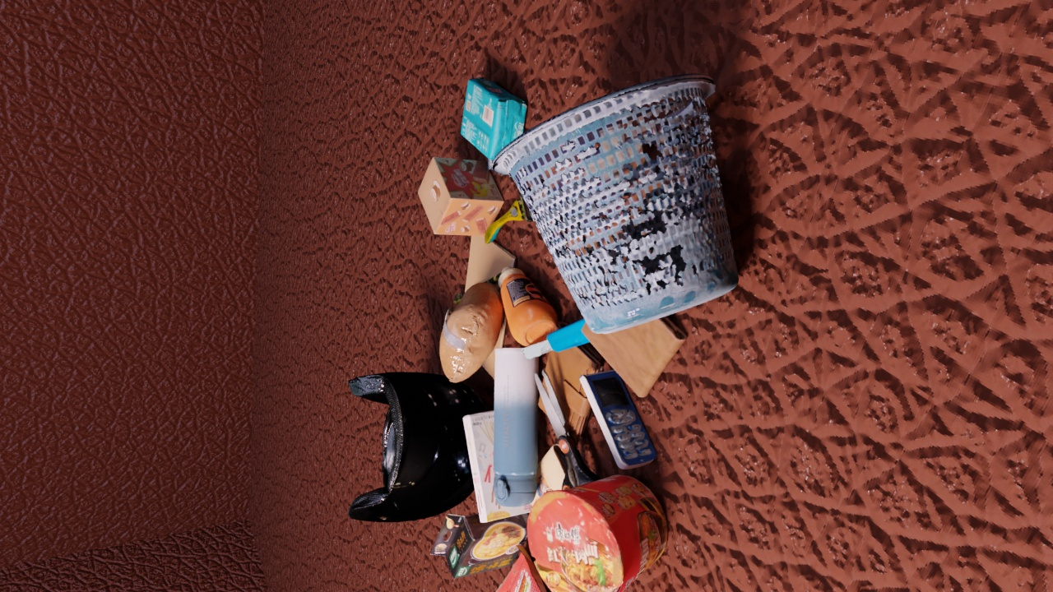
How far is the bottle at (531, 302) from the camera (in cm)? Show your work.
Opposite edges: (511, 267), (539, 342)
Physical size ≈ 11.2 cm
Apparent size = √((539 - 511)² + (342 - 267)²) = 80 px
Focal length ≈ 750 px
Depth = focal length · physical size / apparent size = 750 · 11.2 / 80 = 105.0 cm
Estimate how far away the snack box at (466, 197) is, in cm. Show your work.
Opposite edges: (418, 197), (502, 197)
Physical size ≈ 12.9 cm
Apparent size = 502 - 418 = 84 px
Depth = focal length · physical size / apparent size = 750 · 12.9 / 84 = 115.2 cm
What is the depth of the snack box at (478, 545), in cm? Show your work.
Opposite edges: (433, 543), (524, 542)
Physical size ≈ 13.7 cm
Apparent size = √((524 - 433)² + (543 - 542)²) = 91 px
Depth = focal length · physical size / apparent size = 750 · 13.7 / 91 = 112.9 cm
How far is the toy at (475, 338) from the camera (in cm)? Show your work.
Opposite edges: (485, 281), (455, 382)
Physical size ≈ 15.9 cm
Apparent size = √((485 - 455)² + (382 - 281)²) = 105 px
Depth = focal length · physical size / apparent size = 750 · 15.9 / 105 = 113.6 cm
